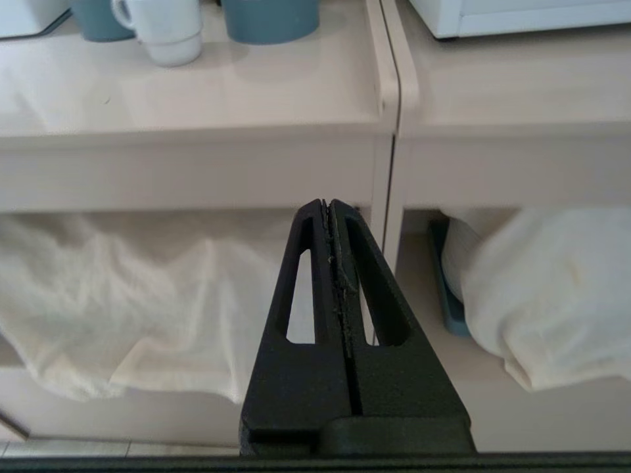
Q1. Estimate the distance between the camera and the spot at pixel (184, 87).
A1. 43.6 centimeters

Q2. What depth would a depth sensor at the camera report for the spot at pixel (562, 272)?
A2. 64.6 centimeters

Q3. If I'm looking through this camera, how far away is the spot at pixel (171, 179)?
A3. 42.5 centimeters

Q4. From the camera's point of view, which is nearer: the spot at pixel (100, 369) or the spot at pixel (543, 74)?
A4. The spot at pixel (543, 74)

